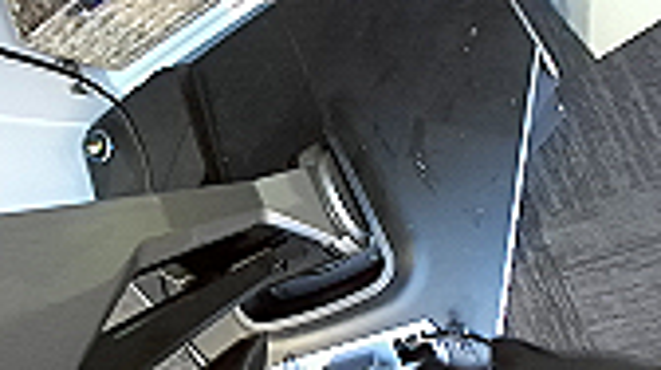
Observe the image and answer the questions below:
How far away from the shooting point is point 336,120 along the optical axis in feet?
1.401

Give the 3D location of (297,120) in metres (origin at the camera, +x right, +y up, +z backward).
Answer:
(-0.033, 0.094, -0.475)

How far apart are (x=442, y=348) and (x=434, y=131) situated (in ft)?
0.780

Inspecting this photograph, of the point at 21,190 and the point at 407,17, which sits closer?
the point at 407,17

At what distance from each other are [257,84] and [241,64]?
4.9cm

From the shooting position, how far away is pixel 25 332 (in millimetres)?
105

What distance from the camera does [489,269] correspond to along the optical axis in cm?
36.0

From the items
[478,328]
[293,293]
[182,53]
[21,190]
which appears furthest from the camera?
[182,53]

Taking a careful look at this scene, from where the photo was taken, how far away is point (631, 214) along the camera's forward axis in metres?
0.577

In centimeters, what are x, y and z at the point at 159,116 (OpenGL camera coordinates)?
(-25.1, 11.2, -53.3)

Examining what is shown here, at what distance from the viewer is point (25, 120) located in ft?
1.985

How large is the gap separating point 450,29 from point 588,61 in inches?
14.51

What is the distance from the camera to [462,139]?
1.226 ft

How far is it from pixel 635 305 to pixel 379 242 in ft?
1.770

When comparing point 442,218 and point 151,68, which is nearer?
point 442,218

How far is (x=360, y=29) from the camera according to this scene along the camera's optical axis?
0.420 meters

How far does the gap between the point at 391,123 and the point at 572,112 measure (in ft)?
1.323

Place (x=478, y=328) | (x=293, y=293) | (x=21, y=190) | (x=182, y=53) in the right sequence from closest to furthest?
(x=478, y=328)
(x=293, y=293)
(x=21, y=190)
(x=182, y=53)

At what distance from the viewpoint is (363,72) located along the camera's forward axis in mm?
416

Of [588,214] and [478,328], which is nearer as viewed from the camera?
[478,328]

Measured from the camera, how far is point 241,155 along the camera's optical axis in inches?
19.86

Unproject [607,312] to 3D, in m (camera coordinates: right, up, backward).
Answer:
(0.505, -0.220, -0.600)

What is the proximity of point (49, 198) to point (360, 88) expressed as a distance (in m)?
0.563
